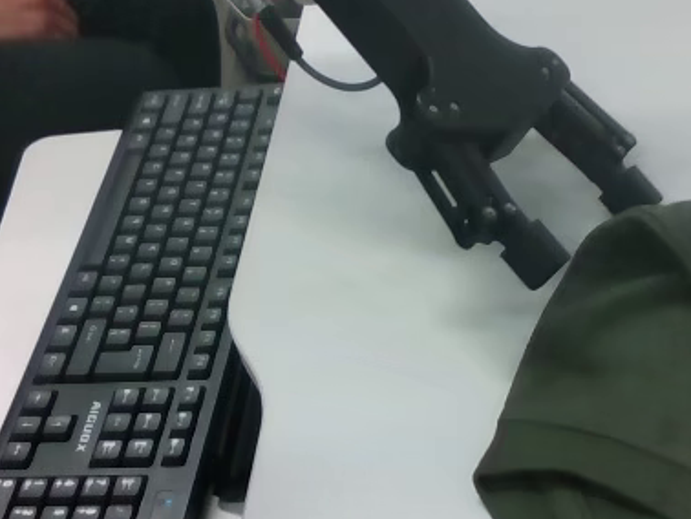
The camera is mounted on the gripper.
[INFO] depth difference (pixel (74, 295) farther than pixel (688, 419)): 36.4 cm.
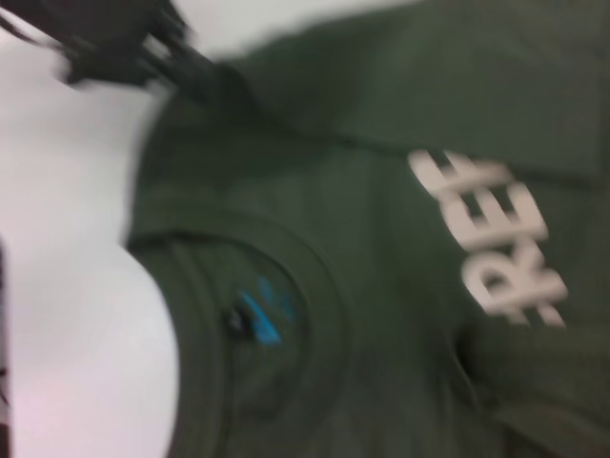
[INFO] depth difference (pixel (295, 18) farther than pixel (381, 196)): 9.3 cm.
